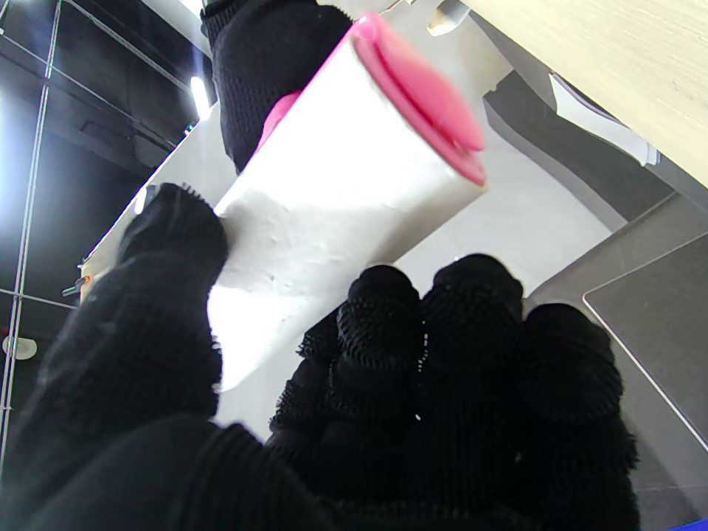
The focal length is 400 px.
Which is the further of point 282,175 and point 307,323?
point 307,323

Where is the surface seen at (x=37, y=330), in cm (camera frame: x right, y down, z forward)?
(-198.3, 40.4, 247.0)

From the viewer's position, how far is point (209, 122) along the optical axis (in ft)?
3.26

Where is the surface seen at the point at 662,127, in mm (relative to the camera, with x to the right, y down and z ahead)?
(297, -132, 391)

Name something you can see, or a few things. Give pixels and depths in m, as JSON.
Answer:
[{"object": "pink end cap", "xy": [424, 99], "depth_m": 0.086}]

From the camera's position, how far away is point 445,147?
8.6 centimetres

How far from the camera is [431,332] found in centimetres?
9.1

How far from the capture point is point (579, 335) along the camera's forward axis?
3.31 inches

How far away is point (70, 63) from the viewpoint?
4.20m

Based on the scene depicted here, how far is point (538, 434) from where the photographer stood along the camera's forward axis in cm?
8.6

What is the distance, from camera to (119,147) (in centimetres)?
417.7

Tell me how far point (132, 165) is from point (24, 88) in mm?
1032

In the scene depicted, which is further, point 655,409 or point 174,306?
point 655,409

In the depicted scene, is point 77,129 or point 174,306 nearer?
point 174,306

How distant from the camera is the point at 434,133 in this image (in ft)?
0.28

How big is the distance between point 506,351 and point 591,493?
1.24 inches

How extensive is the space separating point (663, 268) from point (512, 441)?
1.619 feet

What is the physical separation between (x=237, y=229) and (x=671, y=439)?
1.580ft
